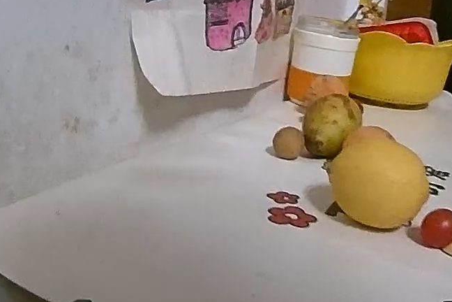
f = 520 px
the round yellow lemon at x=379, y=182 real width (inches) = 2.3
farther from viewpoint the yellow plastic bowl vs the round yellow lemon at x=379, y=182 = yellow plastic bowl
